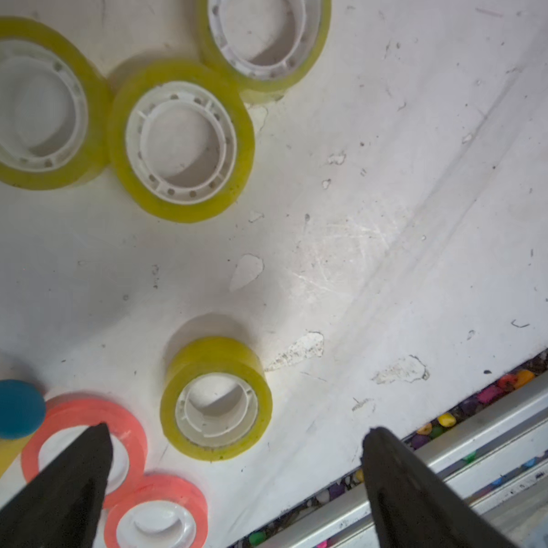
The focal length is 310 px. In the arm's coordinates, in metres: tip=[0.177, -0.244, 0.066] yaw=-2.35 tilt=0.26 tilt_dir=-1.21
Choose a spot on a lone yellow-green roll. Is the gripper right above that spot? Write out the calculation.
Lone yellow-green roll: at (217, 354)
Spot straight below the gripper: (232, 380)
Error right in the picture ~ -0.006 m
Error up in the picture ~ 0.009 m
Picture right, in the arm's axes = (cos(yaw), sin(yaw)) = (cos(-2.35), sin(-2.35)) = (-0.703, -0.711)
Picture up, in the arm's axes = (-sin(yaw), cos(yaw)) = (0.711, -0.703)
Move = error right * picture right + error up * picture up = -0.006 * (-0.703, -0.711) + 0.009 * (0.711, -0.703) = (0.011, -0.002) m
Goal = tip + move = (0.177, -0.244) + (0.011, -0.002) = (0.188, -0.246) m
Distance to move = sqrt(0.011**2 + (-0.002)**2) = 0.011 m
Lined up (within 0.02 m)? 0.011 < 0.02, so yes
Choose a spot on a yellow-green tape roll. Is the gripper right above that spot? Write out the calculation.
Yellow-green tape roll: at (215, 398)
Spot straight below the gripper: (232, 380)
Error right in the picture ~ -0.008 m
Error up in the picture ~ -0.020 m
Picture right, in the arm's axes = (cos(yaw), sin(yaw)) = (cos(-2.35), sin(-2.35)) = (-0.703, -0.711)
Picture up, in the arm's axes = (-sin(yaw), cos(yaw)) = (0.711, -0.703)
Move = error right * picture right + error up * picture up = -0.008 * (-0.703, -0.711) + (-0.020) * (0.711, -0.703) = (-0.009, 0.020) m
Goal = tip + move = (0.177, -0.244) + (-0.009, 0.020) = (0.168, -0.224) m
Distance to move = sqrt((-0.009)**2 + 0.020**2) = 0.022 m
Lined up (within 0.02 m)? 0.022 >= 0.02, so no
